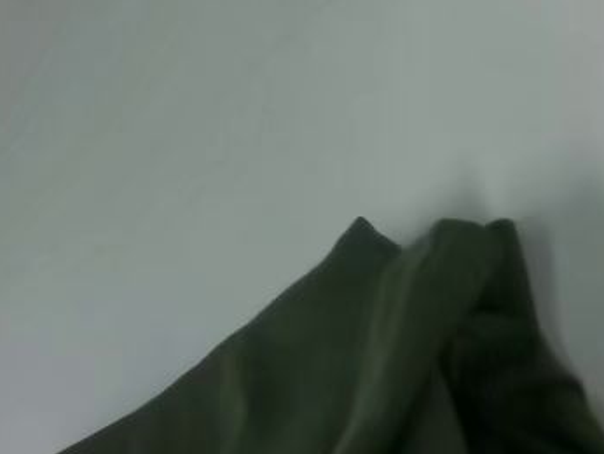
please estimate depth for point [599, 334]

258 mm

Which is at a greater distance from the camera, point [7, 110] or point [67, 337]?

Point [7, 110]

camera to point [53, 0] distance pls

642 mm

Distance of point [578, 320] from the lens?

265 mm

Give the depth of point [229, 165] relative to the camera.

420 mm

